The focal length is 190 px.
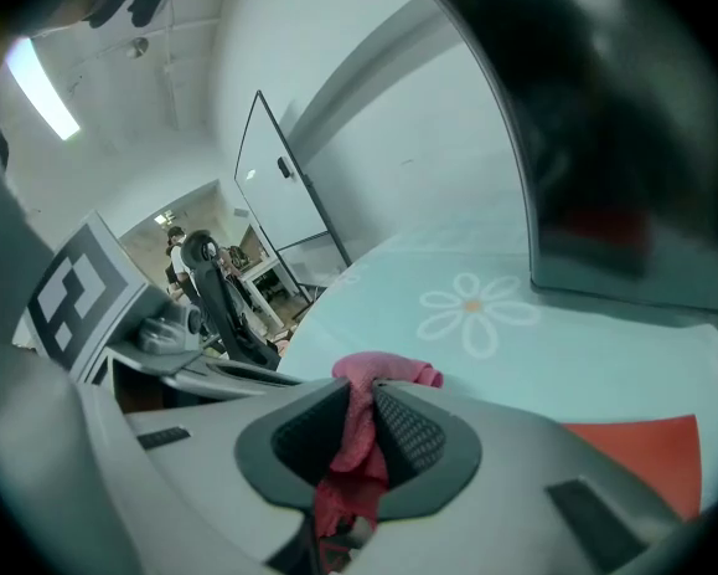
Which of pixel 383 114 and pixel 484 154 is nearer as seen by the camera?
pixel 484 154

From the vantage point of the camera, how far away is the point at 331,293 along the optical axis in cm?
46.3

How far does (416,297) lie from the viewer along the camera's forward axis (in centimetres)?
29.0

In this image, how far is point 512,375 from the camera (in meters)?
0.13

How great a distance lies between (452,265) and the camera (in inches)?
12.50

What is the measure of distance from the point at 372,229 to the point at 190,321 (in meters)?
1.13

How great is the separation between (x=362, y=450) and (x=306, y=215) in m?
1.10

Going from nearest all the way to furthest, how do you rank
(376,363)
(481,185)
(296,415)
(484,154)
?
(296,415), (376,363), (484,154), (481,185)

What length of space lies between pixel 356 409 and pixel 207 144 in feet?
11.07

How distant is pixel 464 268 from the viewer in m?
0.29

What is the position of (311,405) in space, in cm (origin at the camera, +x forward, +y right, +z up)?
(7.3, -2.1, -5.2)

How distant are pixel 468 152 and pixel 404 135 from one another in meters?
0.28

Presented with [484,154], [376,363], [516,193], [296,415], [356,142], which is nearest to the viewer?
[296,415]

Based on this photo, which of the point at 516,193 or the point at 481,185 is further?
the point at 481,185

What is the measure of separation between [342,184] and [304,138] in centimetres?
43.1

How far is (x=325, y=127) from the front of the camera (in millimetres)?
870

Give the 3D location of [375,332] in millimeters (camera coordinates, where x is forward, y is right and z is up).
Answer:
(266, 23, -65)

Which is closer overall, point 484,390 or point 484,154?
point 484,390

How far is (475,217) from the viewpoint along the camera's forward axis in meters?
0.44

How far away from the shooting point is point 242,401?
0.215 feet

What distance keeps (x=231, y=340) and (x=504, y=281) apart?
3.076 feet

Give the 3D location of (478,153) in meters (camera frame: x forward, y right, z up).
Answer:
(0.522, 0.433, 0.487)

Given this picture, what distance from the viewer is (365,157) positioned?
0.86m
